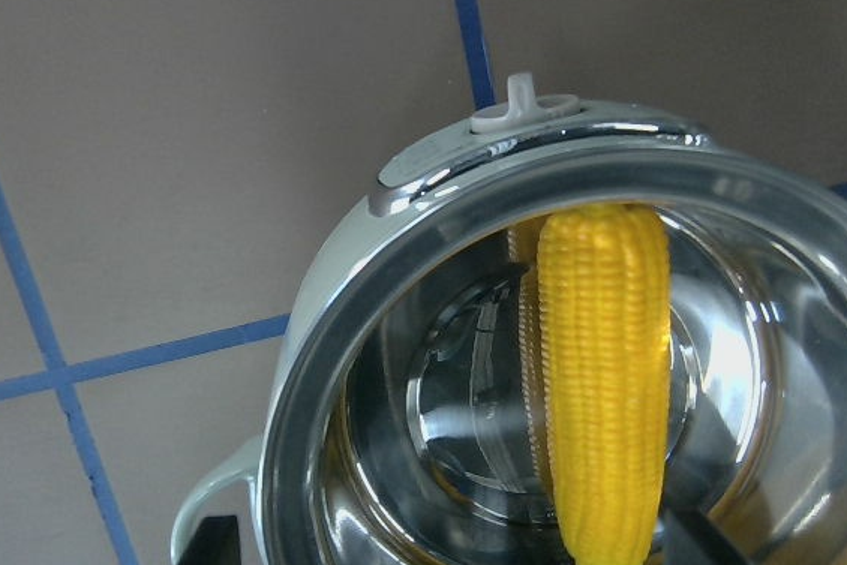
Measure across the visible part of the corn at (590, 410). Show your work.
Actual span ≈ 4.5 cm
Edges: (546, 412), (669, 409)
Span in the image = √((669 - 546)² + (412 - 409)²) = 123 px
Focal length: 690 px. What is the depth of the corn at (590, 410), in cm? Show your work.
Distance = focal length × actual span / span in the image = 690 × 4.5 / 123 = 25.2 cm
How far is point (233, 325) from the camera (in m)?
0.341
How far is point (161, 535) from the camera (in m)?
0.367
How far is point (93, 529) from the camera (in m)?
0.365
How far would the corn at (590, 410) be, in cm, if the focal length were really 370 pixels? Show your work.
Distance = focal length × actual span / span in the image = 370 × 4.5 / 123 = 13.5 cm
